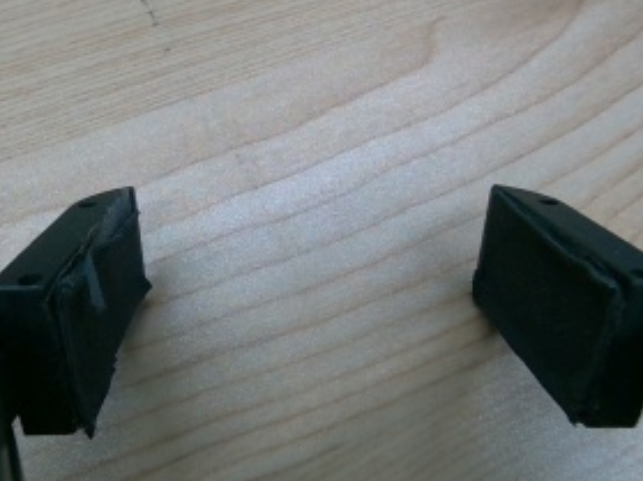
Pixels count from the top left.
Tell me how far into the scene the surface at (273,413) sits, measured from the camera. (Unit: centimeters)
9.5
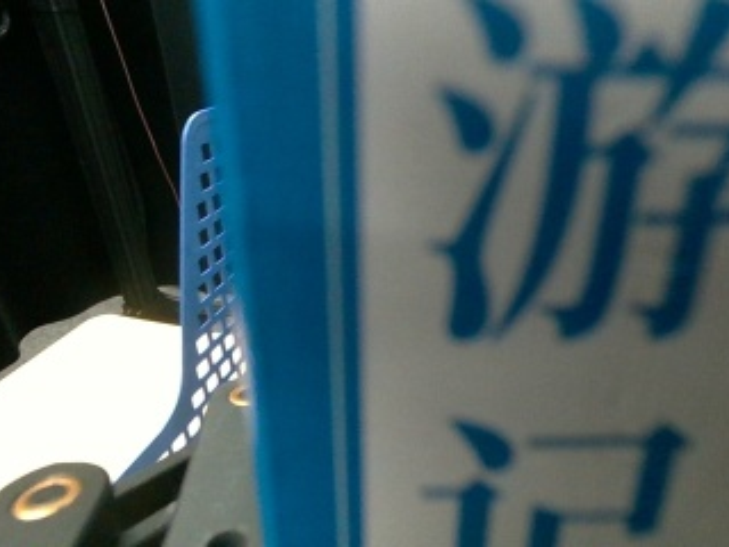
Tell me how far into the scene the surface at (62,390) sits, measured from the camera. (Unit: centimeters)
50.5
